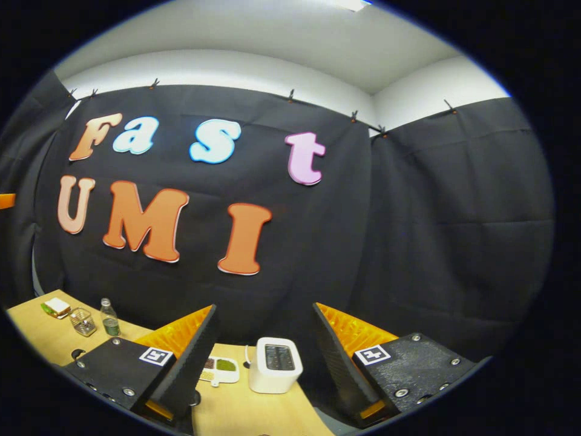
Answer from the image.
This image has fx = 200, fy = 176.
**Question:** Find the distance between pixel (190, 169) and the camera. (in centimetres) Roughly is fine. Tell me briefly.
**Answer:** The distance from the camera to pixel (190, 169) is 59 cm.

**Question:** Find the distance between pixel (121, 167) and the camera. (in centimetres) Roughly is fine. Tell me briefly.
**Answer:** The distance from the camera to pixel (121, 167) is 50 cm.

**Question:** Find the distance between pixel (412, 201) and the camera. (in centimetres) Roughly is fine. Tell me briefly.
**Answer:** The distance from the camera to pixel (412, 201) is 81 cm.

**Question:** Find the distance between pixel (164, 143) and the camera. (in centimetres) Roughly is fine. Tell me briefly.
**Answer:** The distance from the camera to pixel (164, 143) is 56 cm.

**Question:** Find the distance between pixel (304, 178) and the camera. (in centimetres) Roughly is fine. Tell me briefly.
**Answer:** The distance from the camera to pixel (304, 178) is 70 cm.

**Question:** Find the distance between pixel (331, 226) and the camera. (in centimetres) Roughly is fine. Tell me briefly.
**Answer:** The distance from the camera to pixel (331, 226) is 73 cm.

